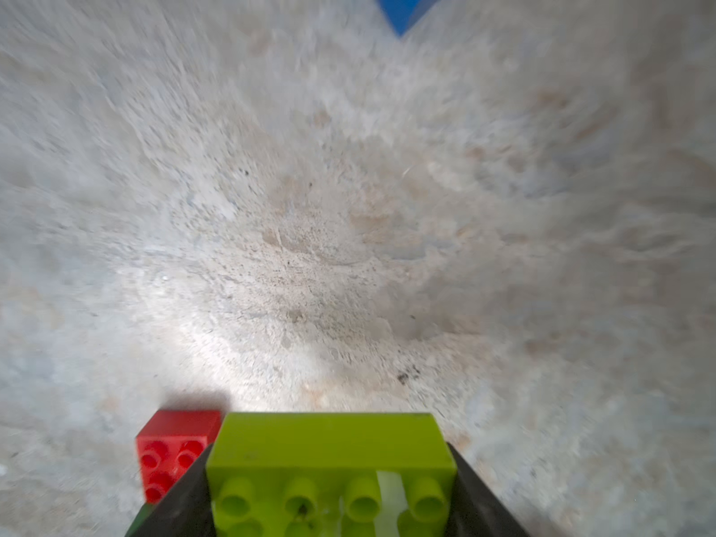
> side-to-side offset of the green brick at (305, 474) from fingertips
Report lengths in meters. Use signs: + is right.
-0.005
